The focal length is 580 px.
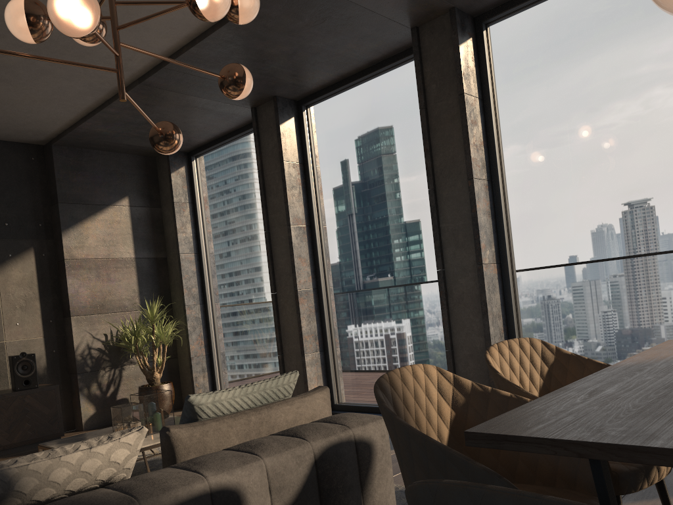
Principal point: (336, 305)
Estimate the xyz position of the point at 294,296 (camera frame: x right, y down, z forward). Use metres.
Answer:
(-0.40, -0.08, 5.45)

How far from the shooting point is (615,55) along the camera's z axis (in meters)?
3.64

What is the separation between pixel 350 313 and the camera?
17.5ft

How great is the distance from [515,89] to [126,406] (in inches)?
135

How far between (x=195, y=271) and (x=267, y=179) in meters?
1.78

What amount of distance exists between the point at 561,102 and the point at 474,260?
3.90 ft

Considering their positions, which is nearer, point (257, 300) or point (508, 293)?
point (508, 293)

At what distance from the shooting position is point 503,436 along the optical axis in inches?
41.7

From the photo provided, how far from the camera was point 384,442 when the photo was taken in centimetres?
225

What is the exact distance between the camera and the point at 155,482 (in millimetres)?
1637

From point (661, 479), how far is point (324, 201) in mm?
4100

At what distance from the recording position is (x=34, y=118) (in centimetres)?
539

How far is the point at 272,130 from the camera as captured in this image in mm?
5474

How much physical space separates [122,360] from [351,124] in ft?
11.7

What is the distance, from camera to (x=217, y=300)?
6.75 m

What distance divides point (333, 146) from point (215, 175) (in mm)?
1854

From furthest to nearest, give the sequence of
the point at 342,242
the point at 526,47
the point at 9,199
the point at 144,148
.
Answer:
the point at 144,148 → the point at 9,199 → the point at 342,242 → the point at 526,47

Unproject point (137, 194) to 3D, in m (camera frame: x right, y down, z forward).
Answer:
(-2.30, -1.28, 6.71)

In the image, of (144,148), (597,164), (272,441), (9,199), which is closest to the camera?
(272,441)

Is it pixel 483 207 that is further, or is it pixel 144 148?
pixel 144 148

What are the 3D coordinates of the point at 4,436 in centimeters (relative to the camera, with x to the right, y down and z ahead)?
(-300, 118, 523)

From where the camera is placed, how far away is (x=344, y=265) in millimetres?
5346

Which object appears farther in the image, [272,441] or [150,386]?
[150,386]
